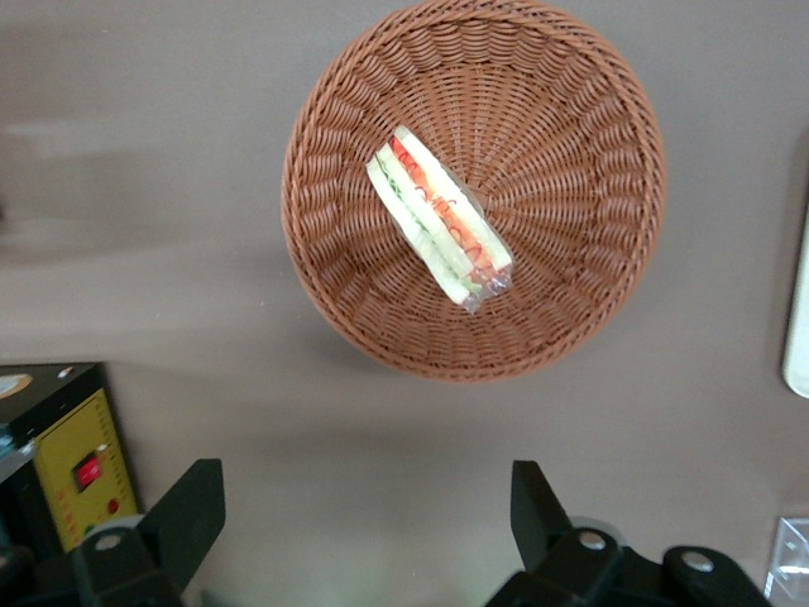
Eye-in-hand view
<question>Camera view: the basket weave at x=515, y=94 left or right of the gripper?</question>
<answer>right</answer>
<question>How far forward must the end effector still travel before its fingertips draw even with the basket weave? I need it in inches.</question>
<answer>about 10.1 inches</answer>
<question>The basket weave relative to the end effector axis, up/down, as seen from the wrist camera? I need it in inches.</question>
<answer>7.2 inches up</answer>
